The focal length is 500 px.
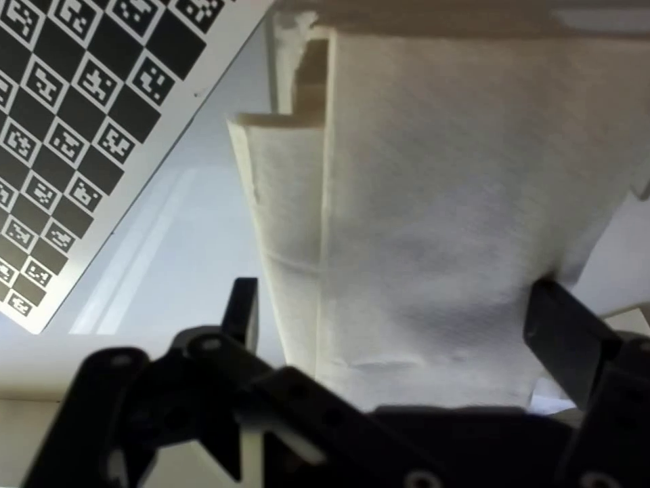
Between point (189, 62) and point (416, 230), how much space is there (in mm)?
124

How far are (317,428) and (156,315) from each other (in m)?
0.415

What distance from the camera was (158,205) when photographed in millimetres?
375

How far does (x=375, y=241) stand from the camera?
13.9 cm

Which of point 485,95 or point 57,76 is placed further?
point 57,76

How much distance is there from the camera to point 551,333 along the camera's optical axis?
0.149m

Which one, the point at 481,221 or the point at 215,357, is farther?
the point at 481,221

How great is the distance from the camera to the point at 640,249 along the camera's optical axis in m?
0.363

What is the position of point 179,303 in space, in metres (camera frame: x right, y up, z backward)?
(-0.134, -0.055, -0.448)

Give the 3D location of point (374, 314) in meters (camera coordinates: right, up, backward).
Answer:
(0.015, -0.022, -0.155)

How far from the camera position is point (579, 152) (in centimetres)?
12.4

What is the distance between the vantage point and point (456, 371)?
6.78 inches

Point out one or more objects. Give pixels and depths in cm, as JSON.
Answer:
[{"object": "top towel", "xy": [436, 169], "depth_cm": 12.7}, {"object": "patterned board", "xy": [17, 135], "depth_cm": 23.7}]

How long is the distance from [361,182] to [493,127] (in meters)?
0.034

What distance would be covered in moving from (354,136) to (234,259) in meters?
0.297

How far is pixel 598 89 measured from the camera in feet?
0.373

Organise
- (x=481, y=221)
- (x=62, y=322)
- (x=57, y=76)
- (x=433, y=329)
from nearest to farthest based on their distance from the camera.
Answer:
(x=481, y=221)
(x=433, y=329)
(x=57, y=76)
(x=62, y=322)

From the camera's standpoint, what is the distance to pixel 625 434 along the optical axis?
8.5cm
